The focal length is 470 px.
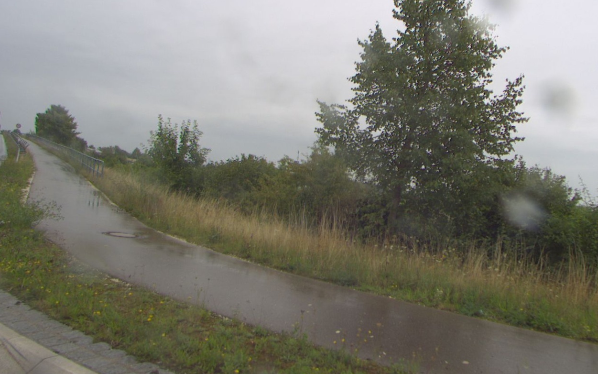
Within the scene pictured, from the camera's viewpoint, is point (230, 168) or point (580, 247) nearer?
point (580, 247)

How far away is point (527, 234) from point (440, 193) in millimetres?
4432

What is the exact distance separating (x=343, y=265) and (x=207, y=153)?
1708 cm

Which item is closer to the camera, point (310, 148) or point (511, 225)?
point (511, 225)

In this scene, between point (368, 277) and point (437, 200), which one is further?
point (437, 200)

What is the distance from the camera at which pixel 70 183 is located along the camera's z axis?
22836 mm

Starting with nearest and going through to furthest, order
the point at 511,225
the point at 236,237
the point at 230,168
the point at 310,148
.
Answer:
the point at 236,237, the point at 511,225, the point at 310,148, the point at 230,168

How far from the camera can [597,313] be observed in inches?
238

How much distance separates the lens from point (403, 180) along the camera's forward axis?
9.70m

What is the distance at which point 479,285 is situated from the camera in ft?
22.8

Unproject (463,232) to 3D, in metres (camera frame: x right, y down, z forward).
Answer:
(5.15, 1.37, 14.29)

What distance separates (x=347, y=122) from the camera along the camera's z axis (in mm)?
11708

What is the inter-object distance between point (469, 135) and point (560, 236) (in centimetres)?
395

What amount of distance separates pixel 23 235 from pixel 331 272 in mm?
4621

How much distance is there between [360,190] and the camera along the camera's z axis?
14.1 m

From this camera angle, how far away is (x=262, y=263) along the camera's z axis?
7957mm

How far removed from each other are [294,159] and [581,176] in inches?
381

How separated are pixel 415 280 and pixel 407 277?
0.14 metres

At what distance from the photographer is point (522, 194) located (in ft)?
44.7

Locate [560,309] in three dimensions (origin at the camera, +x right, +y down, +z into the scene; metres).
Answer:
(3.56, 1.60, 6.06)

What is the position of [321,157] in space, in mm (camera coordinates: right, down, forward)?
(821, -1020, 16687)

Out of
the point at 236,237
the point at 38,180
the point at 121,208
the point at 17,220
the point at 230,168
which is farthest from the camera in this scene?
the point at 38,180

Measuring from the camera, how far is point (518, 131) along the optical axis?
32.3 ft
